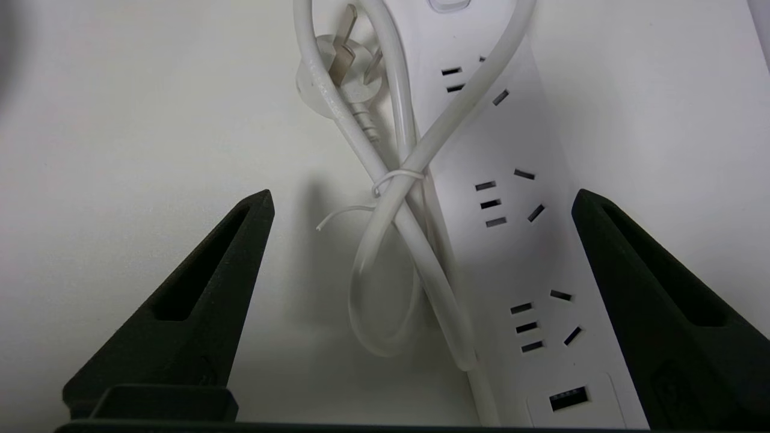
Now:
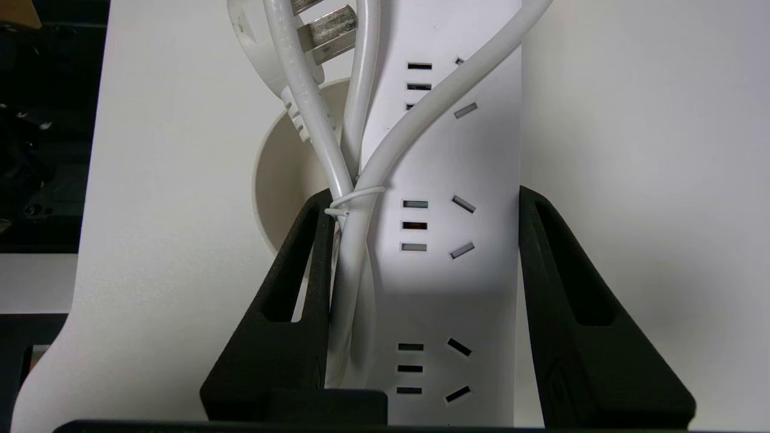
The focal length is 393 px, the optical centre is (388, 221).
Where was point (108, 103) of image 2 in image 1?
out of view
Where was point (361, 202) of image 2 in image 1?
moved
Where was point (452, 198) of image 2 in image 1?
moved
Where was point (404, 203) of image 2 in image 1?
moved
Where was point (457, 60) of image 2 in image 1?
moved
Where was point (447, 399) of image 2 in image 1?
moved
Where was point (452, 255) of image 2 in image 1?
moved
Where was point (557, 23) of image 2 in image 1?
out of view
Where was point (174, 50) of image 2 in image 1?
out of view
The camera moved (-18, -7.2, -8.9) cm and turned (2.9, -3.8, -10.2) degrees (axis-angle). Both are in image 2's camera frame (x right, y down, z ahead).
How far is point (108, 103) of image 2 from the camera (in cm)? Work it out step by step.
In image 1: out of view, so can't triangulate
Estimated depth ≈ 24.0 cm
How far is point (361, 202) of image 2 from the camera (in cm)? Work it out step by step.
In image 1: it moved, so can't triangulate
Estimated depth ≈ 11.6 cm
